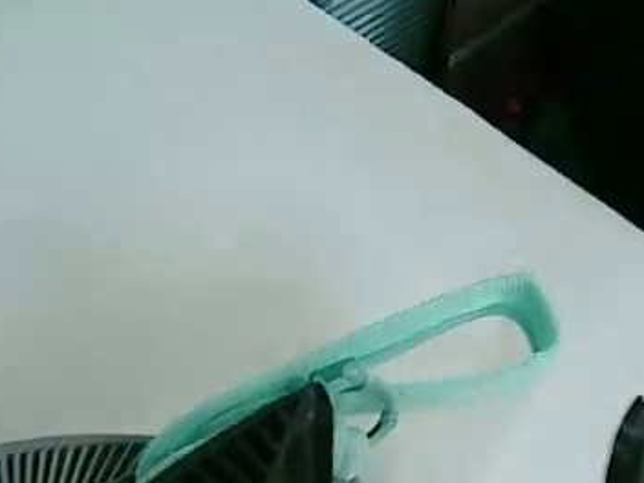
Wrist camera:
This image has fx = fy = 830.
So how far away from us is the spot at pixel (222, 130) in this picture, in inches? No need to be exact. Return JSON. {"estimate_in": 21}
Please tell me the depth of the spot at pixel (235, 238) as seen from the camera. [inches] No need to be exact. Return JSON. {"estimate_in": 19}
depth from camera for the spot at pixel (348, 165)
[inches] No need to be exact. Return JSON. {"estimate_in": 20}
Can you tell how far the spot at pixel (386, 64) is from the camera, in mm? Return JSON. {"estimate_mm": 568}
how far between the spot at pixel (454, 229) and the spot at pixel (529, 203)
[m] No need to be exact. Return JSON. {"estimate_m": 0.05}
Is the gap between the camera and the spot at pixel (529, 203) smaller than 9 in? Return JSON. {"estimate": false}
